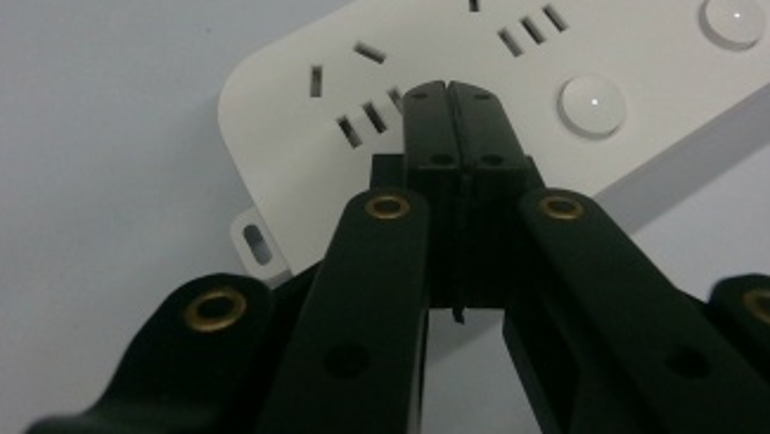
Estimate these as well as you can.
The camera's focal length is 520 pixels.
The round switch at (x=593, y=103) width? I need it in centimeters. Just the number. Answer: 1.4
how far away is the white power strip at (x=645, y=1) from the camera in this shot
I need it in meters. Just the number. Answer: 0.123
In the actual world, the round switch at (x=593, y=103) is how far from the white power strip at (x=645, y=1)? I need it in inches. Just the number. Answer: 1.3
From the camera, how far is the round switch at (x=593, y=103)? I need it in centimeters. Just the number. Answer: 11.3
